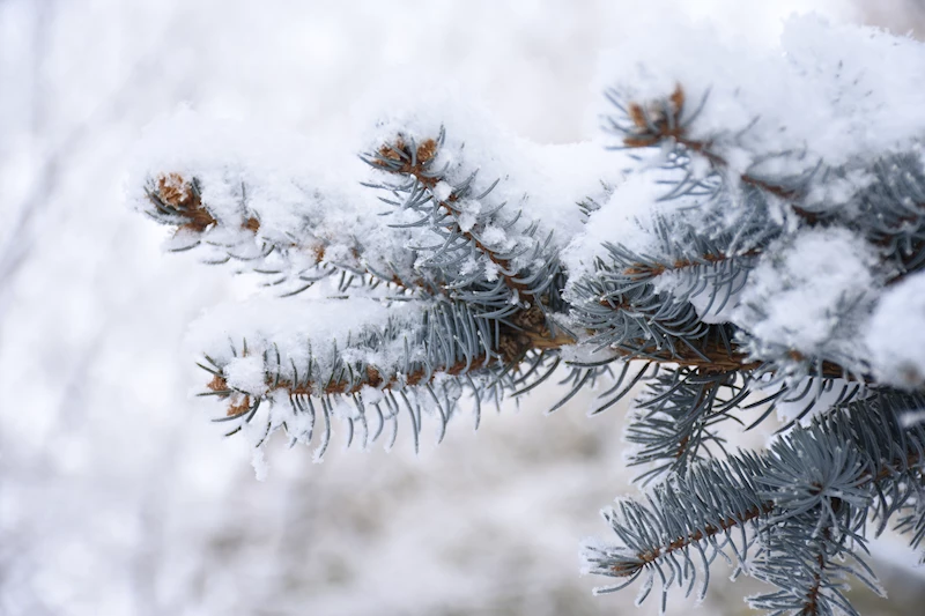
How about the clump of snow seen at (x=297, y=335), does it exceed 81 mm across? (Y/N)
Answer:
N
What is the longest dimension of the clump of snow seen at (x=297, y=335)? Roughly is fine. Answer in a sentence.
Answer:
The longest side of the clump of snow seen at (x=297, y=335) is approximately 99 mm.
